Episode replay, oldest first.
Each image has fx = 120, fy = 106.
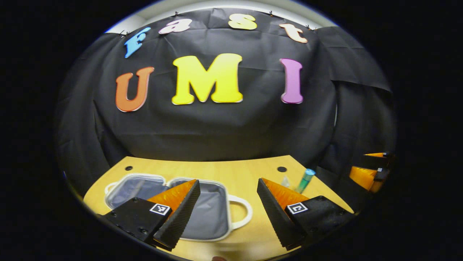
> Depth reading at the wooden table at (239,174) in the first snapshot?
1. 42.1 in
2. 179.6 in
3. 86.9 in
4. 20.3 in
4
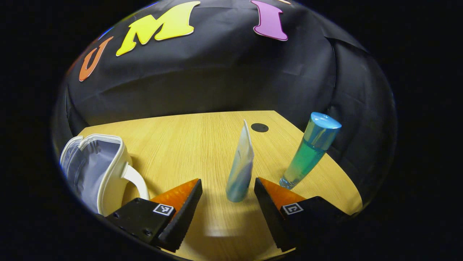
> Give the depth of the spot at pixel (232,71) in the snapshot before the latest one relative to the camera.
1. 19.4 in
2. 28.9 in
1
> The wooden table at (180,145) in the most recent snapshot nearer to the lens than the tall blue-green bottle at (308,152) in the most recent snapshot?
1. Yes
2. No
2
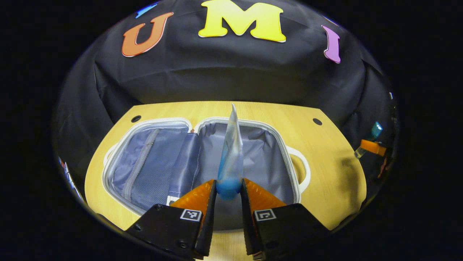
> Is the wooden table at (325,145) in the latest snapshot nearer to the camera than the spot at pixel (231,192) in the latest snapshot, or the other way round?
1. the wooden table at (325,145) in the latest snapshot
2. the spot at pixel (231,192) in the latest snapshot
2
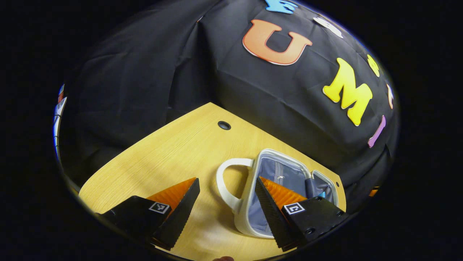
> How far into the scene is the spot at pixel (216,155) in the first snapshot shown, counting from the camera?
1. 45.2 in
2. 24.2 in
2
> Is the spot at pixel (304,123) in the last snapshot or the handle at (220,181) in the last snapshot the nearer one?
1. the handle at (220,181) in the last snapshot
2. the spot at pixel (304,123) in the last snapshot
1
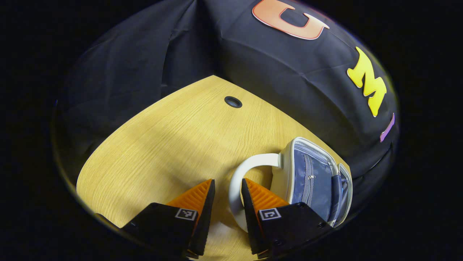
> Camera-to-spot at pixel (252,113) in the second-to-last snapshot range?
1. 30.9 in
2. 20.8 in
2
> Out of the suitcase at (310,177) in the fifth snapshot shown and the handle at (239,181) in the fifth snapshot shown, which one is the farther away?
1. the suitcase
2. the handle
1
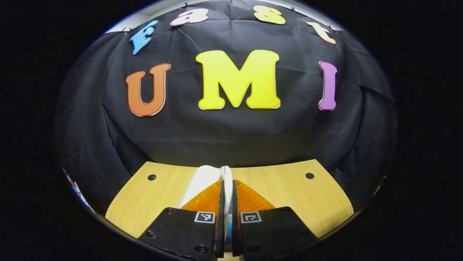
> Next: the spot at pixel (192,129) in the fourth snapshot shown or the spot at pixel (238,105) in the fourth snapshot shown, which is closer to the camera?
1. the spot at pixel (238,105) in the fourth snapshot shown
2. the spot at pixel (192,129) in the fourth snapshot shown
2
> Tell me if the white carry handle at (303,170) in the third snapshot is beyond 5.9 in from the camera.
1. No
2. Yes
2
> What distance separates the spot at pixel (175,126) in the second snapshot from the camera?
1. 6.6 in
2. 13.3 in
2
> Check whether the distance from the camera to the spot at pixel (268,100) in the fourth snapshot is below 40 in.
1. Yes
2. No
1
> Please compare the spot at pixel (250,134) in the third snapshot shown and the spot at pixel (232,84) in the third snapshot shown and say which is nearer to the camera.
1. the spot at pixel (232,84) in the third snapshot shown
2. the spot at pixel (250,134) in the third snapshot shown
2
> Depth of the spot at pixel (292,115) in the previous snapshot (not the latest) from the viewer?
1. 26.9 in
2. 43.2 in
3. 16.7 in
3
